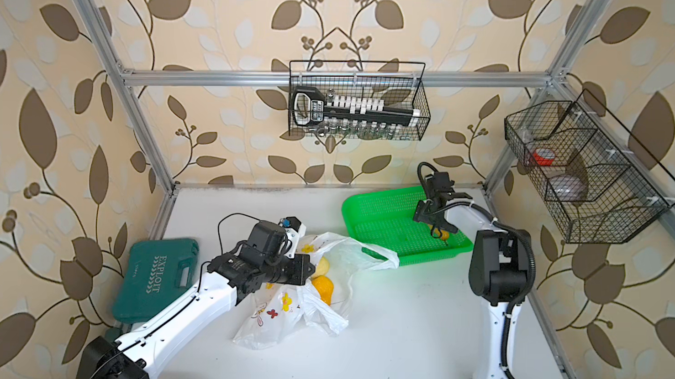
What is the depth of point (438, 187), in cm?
89.1
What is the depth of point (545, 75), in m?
0.941
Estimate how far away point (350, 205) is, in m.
1.074
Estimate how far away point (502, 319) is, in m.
0.629
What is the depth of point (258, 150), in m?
1.156
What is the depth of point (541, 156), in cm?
82.6
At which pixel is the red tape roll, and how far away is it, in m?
(544, 157), 0.828 m
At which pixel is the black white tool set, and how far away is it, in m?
(312, 106), 0.856 m
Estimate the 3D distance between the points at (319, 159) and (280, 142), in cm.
15.3
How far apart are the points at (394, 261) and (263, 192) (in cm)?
58.3
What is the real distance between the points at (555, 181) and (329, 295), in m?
0.592
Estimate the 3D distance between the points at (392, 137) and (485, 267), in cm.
43.9
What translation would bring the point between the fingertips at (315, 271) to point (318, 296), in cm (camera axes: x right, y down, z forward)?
0.5, 4.6, -6.0
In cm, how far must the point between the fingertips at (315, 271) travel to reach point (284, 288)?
8.3
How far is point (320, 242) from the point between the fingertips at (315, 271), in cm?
9.3
